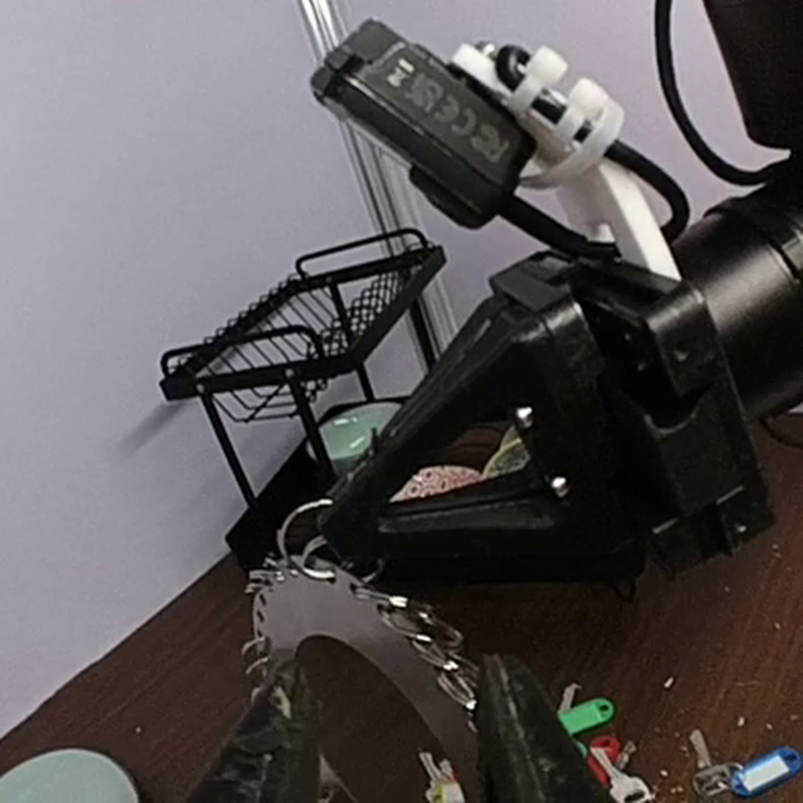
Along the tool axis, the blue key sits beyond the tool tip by 4.6 inches.
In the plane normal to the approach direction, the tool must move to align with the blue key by 9.2 inches to the right and 11.3 inches down.
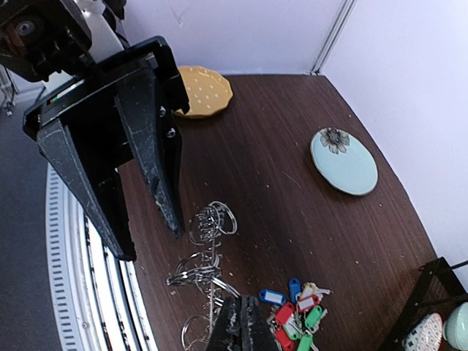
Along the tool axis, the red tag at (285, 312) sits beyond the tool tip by 7.2 inches.
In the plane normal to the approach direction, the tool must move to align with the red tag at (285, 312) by 3.1 inches to the right and 10.7 inches down.
